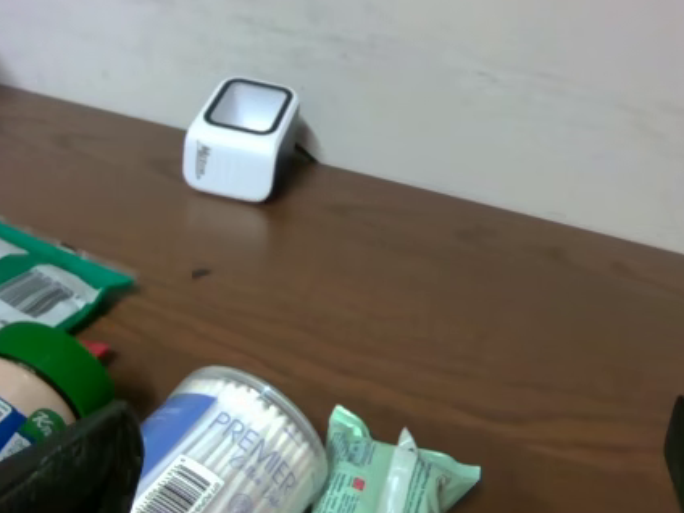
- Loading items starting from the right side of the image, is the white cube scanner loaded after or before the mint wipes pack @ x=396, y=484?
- after
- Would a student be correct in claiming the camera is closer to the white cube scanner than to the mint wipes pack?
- no
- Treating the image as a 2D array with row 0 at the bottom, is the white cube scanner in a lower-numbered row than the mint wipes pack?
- no
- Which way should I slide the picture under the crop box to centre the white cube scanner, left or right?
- right
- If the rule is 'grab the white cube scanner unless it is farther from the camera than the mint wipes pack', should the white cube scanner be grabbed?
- no
